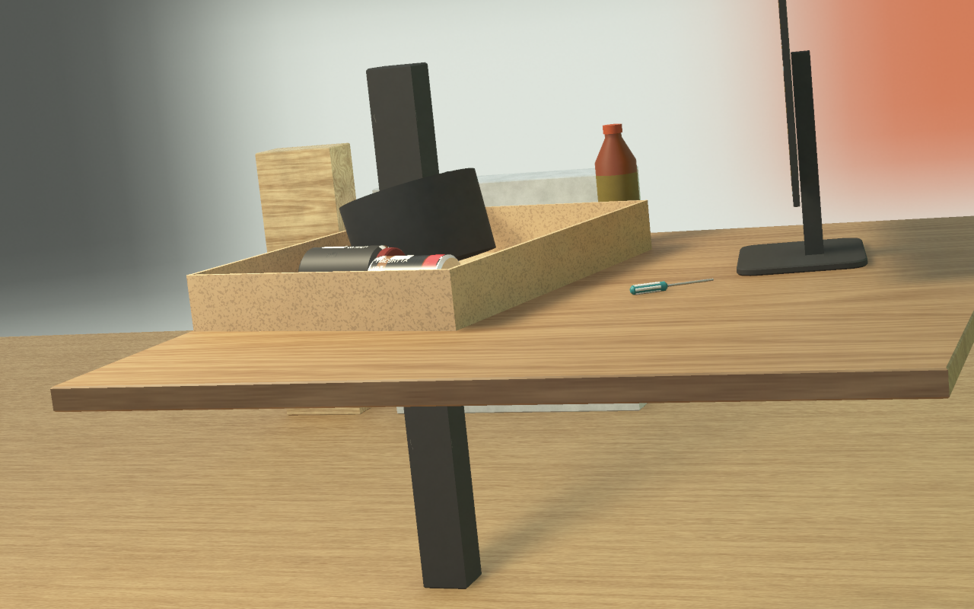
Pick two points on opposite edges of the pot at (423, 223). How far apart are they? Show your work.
Actual size ≈ 19.3 cm
Edge pixels: (350, 243), (485, 207)
Size in the image = sqrt((485 - 350)^2 + (243 - 207)^2) = 140 px
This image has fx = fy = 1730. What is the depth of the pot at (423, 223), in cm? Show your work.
Distance = focal length * actual size / size in the image = 1730 * 19.3 / 140 = 238.5 cm
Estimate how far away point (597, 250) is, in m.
2.430
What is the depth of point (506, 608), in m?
3.785
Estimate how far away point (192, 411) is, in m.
6.178
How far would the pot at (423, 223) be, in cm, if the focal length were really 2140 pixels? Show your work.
Distance = focal length * actual size / size in the image = 2140 * 19.3 / 140 = 295.0 cm
